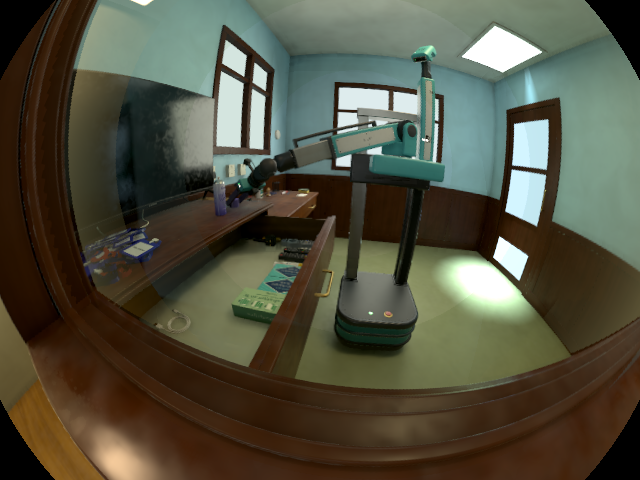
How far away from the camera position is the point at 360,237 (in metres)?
1.309

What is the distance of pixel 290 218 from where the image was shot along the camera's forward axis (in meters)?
1.032

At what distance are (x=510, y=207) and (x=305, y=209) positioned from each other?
2469mm

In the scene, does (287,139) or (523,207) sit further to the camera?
(287,139)

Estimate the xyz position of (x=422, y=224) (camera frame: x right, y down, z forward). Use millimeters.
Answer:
(1404, -212, 2721)

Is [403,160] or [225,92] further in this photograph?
[225,92]

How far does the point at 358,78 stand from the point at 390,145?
210.5 centimetres

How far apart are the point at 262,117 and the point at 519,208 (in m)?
3.083

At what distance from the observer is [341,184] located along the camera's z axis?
8.969ft

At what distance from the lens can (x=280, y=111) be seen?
7.573ft

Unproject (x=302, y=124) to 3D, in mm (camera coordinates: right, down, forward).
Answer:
(-229, -1514, 2542)

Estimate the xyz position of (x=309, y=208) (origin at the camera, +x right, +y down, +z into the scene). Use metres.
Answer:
(-0.096, -0.287, 1.950)

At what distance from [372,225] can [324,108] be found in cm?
169.0

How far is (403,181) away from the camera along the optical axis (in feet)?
3.640

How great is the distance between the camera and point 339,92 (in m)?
2.355

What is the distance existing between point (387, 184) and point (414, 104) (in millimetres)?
2019

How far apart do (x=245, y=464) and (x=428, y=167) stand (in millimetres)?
1047

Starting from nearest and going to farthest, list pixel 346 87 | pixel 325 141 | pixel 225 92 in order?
pixel 325 141 < pixel 225 92 < pixel 346 87

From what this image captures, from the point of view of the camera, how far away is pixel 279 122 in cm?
234.4

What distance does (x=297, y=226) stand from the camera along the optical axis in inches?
40.94

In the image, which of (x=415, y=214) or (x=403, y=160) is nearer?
(x=403, y=160)

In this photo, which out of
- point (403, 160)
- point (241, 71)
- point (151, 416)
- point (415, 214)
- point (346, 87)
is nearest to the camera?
point (151, 416)

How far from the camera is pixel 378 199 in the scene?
8.917 feet
